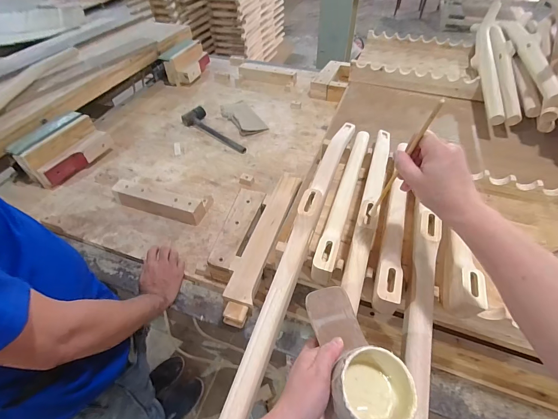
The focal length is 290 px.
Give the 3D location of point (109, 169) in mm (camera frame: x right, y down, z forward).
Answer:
(-582, -136, 1010)

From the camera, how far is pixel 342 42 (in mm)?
1852

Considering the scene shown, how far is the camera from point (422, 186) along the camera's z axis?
1.162 feet

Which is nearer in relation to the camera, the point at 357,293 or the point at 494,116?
the point at 357,293

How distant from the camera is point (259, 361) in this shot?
38.7 centimetres

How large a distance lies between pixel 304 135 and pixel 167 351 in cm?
113.1

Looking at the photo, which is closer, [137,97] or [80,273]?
[80,273]

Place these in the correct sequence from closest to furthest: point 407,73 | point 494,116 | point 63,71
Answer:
point 494,116 → point 407,73 → point 63,71

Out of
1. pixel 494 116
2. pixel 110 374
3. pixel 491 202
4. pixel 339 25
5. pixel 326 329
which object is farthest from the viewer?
pixel 339 25

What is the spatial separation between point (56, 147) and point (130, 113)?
0.40m

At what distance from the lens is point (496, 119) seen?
0.78m

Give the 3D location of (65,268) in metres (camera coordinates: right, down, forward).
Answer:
(-0.392, 0.108, 0.542)

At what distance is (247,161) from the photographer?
3.381 feet

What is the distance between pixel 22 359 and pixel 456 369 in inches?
28.34

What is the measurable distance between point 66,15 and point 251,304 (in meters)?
2.52

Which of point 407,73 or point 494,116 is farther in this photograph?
point 407,73

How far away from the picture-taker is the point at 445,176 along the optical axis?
338mm

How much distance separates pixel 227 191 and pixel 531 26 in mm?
1266

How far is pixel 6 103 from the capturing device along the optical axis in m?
0.96

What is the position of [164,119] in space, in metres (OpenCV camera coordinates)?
(-0.475, -0.369, 1.217)

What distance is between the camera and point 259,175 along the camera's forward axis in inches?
38.58

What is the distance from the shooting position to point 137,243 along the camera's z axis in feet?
2.62

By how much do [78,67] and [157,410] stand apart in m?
1.39
